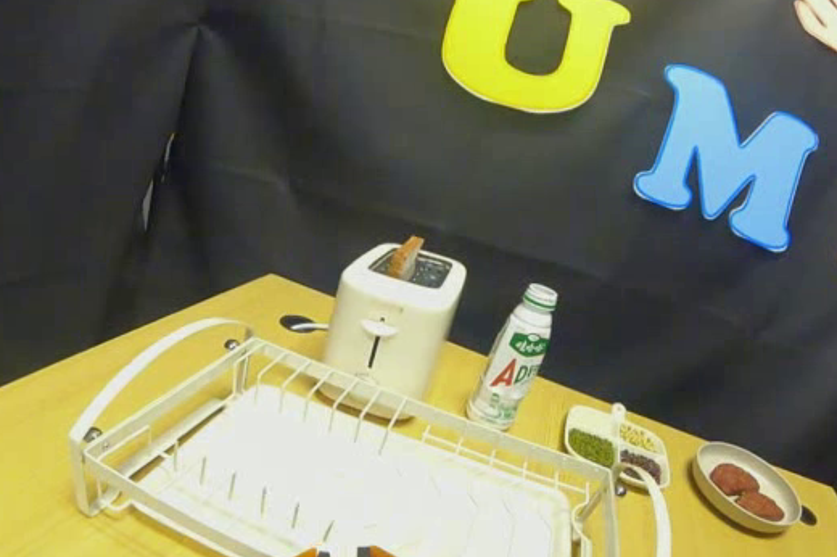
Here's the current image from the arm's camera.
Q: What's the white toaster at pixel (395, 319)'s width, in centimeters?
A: About 12.0 cm.
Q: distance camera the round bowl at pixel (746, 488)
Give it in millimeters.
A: About 560 mm.
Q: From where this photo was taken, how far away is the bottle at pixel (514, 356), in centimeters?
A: About 55.0 cm.
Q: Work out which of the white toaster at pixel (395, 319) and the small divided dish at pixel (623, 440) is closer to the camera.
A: The white toaster.
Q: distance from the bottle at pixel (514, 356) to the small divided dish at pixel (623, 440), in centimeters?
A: About 24.3 cm.
